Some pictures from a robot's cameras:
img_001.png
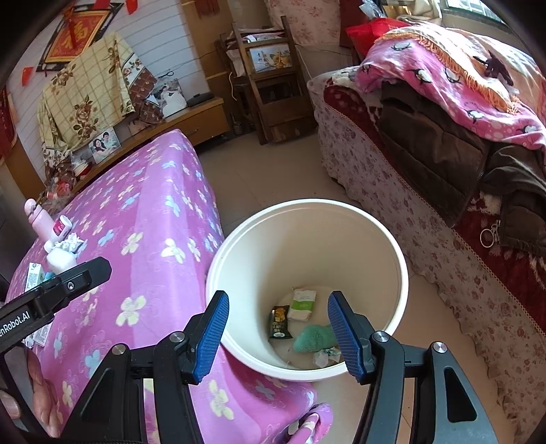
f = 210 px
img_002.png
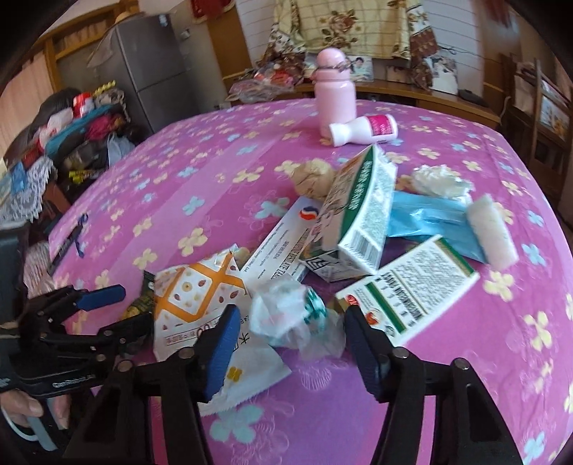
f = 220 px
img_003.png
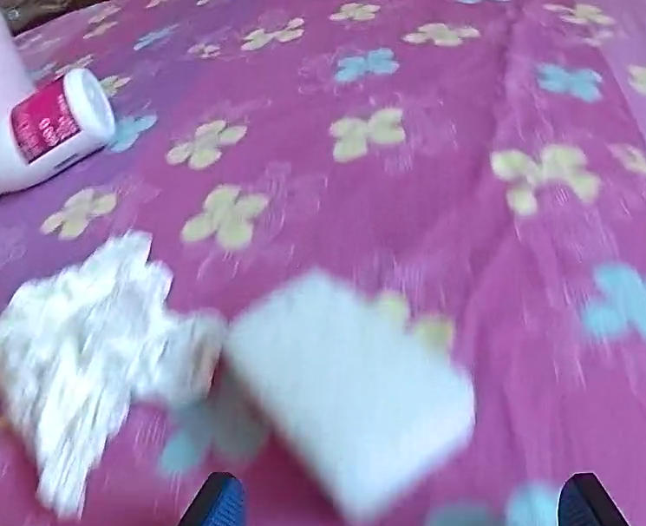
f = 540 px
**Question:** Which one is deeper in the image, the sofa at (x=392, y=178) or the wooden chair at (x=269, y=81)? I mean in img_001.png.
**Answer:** The wooden chair.

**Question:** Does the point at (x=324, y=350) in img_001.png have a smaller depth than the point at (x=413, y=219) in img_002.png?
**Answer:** No.

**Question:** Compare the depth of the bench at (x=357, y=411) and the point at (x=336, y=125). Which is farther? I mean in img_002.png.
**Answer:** The point at (x=336, y=125).

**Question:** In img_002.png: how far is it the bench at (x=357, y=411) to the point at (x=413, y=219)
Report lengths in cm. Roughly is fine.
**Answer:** 15 centimeters.

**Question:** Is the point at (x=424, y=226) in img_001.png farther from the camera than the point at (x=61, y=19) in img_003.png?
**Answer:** No.

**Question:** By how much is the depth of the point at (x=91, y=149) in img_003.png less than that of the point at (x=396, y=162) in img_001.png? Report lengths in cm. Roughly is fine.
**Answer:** 11 centimeters.

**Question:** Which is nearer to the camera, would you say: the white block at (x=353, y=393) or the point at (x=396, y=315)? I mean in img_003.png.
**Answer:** The white block at (x=353, y=393).

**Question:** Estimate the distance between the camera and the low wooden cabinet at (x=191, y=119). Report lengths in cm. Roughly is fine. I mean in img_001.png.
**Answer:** 118 centimeters.

